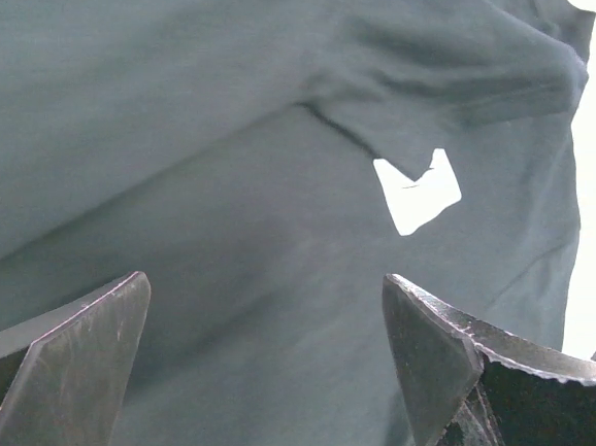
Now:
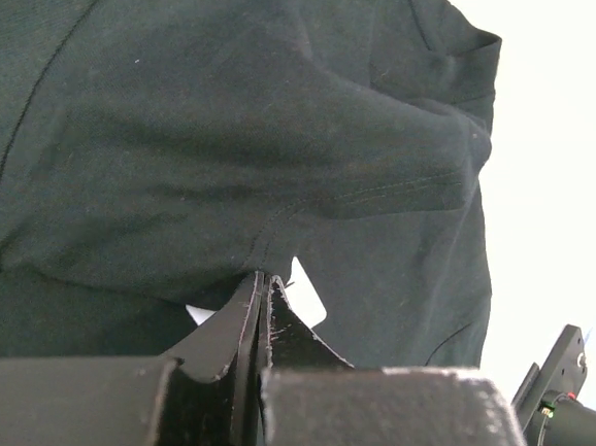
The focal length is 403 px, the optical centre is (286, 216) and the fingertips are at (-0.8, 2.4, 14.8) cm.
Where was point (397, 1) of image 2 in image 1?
out of view
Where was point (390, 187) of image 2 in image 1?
[517, 93]
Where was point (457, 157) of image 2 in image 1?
[568, 68]
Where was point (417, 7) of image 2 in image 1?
out of view
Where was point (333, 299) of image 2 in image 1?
[464, 188]
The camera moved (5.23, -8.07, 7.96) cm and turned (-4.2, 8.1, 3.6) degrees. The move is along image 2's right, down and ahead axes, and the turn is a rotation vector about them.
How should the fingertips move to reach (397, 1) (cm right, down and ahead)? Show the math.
In image 1: out of view, so can't triangulate
Estimated depth: about 19.1 cm
Right of the camera = (x - centre x) * depth / focal length = (397 - 286) * 19.1 / 403 = 5.3 cm
Down from the camera = (y - centre y) * depth / focal length = (1 - 216) * 19.1 / 403 = -10.2 cm
Offset = (right, down, depth) - fingertips = (5.3, -10.2, 19.1) - (-0.8, 2.4, 14.8) = (6.1, -12.6, 4.3) cm
Between the fingers? no
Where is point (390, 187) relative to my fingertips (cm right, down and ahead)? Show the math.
In image 1: (517, 93)
Lens distortion: small
With the camera's turn undone = (517, 93) rotated by (4.2, -8.1, -3.6) degrees = (443, 57)
Parallax in y = 57 - 187 = -130 px
Pixels from centre = 57 - 216 = -159 px
Depth = (focal length * move down - pixels from centre * move ahead) / parallax = (403 * (-8.07) - (-159) * 7.96) / (-130) = (-3252.21 - (-1265.64)) / (-130) = -1986.57 / (-130) = 15.3 cm
Right of the camera = (x - centre x) * depth / focal length = (390 - 286) * 15.3 / 403 = 3.9 cm
Down from the camera = (y - centre y) * depth / focal length = (187 - 216) * 15.3 / 403 = -1.1 cm
Offset = (right, down, depth) - fingertips = (3.9, -1.1, 15.3) - (-0.8, 2.4, 14.8) = (4.7, -3.5, 0.5) cm
Between the fingers? no
